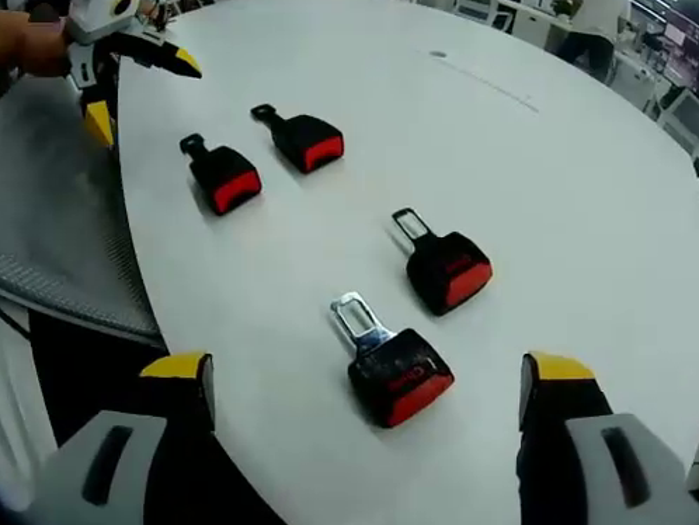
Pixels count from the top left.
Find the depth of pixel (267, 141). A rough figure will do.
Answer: 32 cm.
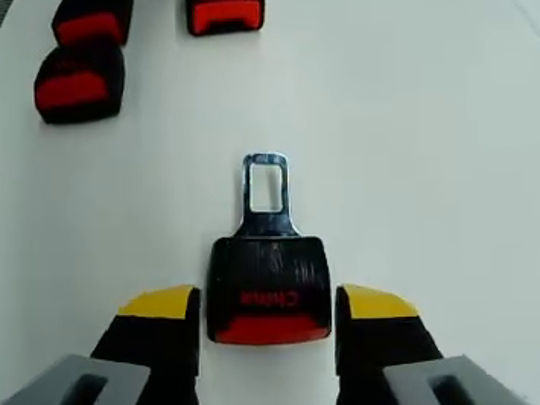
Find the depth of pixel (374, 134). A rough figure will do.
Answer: 19 cm.
